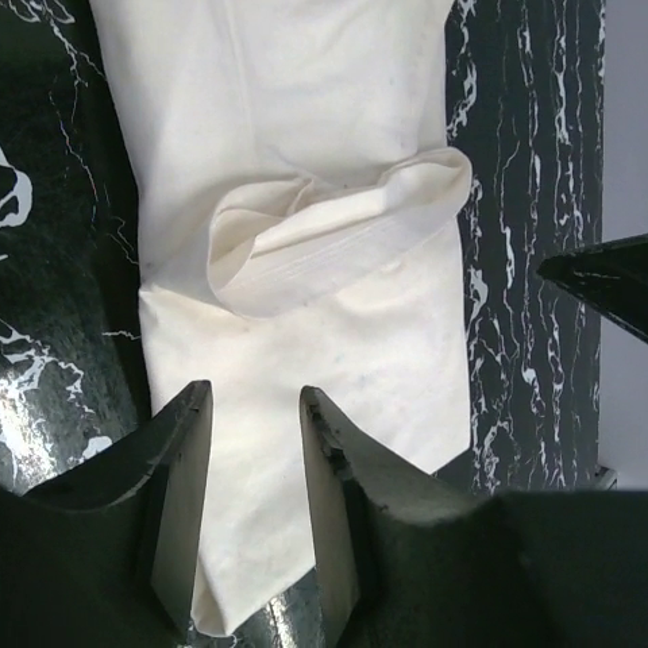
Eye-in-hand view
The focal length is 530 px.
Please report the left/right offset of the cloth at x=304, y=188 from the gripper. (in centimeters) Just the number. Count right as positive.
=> +2.0
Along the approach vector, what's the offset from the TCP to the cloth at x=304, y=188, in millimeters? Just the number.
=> 126
